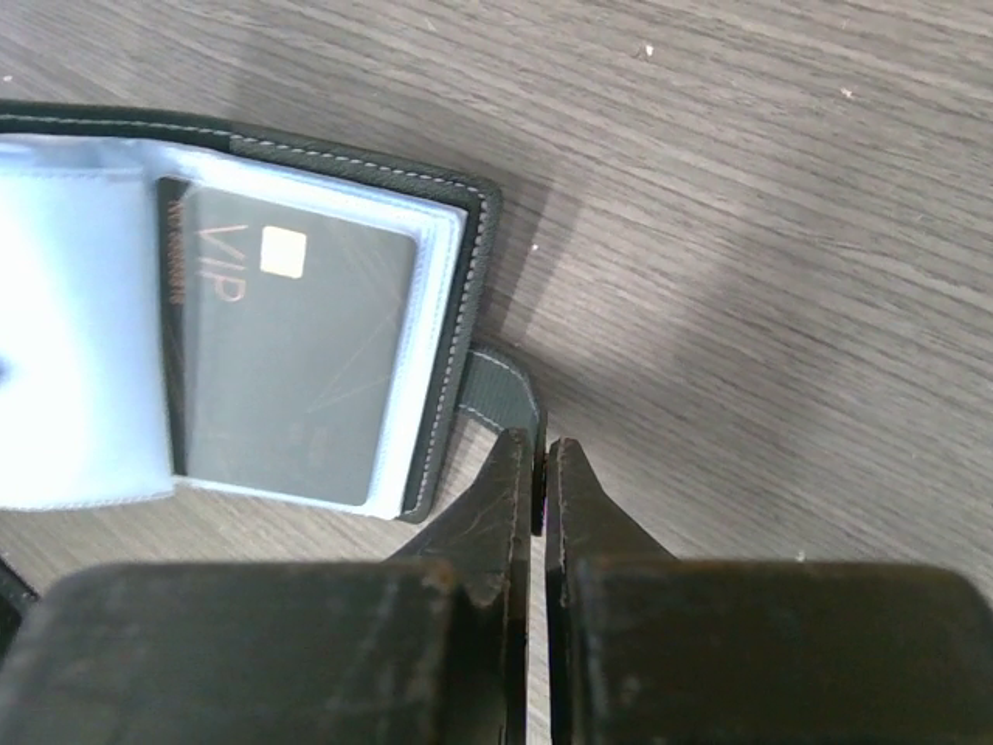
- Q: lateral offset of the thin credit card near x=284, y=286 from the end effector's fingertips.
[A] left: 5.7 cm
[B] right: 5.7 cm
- A
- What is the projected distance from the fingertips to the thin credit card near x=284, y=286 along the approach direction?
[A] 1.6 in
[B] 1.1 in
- B
